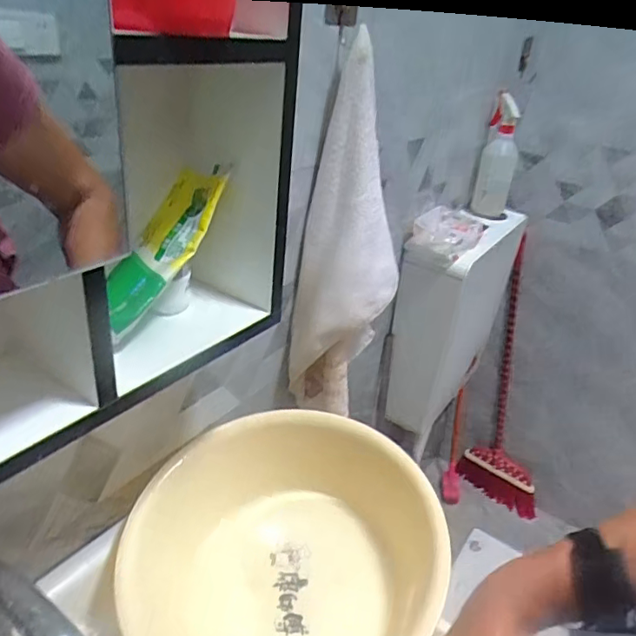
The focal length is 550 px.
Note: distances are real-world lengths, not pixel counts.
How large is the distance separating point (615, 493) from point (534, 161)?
3.278ft

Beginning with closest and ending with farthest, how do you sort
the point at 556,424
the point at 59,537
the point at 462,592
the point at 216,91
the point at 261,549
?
1. the point at 216,91
2. the point at 59,537
3. the point at 261,549
4. the point at 462,592
5. the point at 556,424

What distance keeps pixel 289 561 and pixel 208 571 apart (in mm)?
91

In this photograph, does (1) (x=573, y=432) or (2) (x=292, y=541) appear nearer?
(2) (x=292, y=541)

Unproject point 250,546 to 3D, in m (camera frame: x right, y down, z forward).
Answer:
(-0.076, 0.258, 0.624)

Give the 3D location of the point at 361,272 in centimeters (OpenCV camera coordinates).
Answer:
(5.5, -5.7, 69.3)

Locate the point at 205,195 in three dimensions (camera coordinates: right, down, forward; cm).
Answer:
(-9.7, -10.5, 47.4)

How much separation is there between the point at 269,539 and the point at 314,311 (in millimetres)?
276

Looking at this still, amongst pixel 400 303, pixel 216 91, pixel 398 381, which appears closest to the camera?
pixel 216 91

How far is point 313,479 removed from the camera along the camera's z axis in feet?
2.162

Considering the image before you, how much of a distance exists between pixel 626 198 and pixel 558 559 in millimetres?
1174

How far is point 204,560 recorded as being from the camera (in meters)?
0.597

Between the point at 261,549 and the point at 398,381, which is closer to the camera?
the point at 261,549

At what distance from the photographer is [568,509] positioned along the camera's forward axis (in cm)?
166.5

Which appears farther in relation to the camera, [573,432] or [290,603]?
[573,432]

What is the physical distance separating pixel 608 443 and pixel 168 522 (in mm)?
1366

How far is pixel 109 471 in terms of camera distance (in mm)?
571

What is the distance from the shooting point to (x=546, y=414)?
155.5 cm

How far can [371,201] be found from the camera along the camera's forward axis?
66.3cm

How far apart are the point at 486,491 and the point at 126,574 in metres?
1.430

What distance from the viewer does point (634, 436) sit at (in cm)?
151.0

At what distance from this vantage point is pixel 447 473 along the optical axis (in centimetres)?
176.3

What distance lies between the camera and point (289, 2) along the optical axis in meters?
0.388
